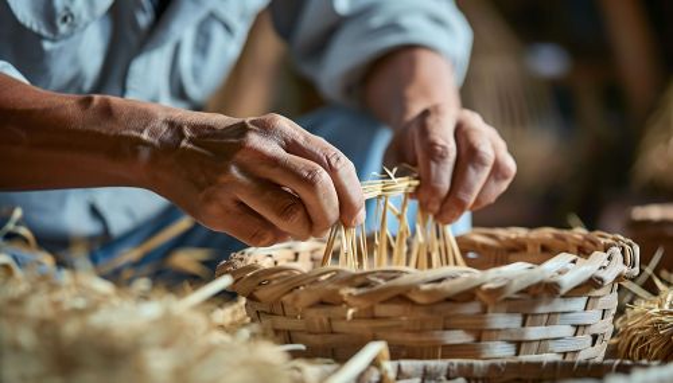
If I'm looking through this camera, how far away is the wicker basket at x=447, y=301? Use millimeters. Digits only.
1067
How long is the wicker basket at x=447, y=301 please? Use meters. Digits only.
0.290
